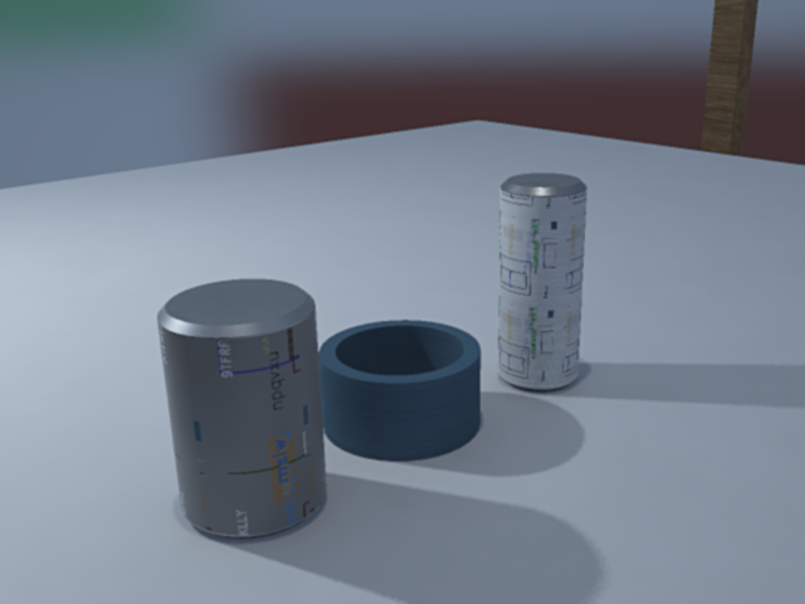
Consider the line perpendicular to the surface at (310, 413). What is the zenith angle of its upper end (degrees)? 90°
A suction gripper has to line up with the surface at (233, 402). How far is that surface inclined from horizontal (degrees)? 90°
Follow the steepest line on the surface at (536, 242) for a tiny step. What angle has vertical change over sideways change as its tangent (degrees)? 90°
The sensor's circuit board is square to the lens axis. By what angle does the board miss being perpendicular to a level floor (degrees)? 20°
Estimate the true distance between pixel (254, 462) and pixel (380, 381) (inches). 3.7 inches
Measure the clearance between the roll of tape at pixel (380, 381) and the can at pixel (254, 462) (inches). 1.1 inches
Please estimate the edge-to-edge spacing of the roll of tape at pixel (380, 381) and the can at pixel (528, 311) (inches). 1.3 inches
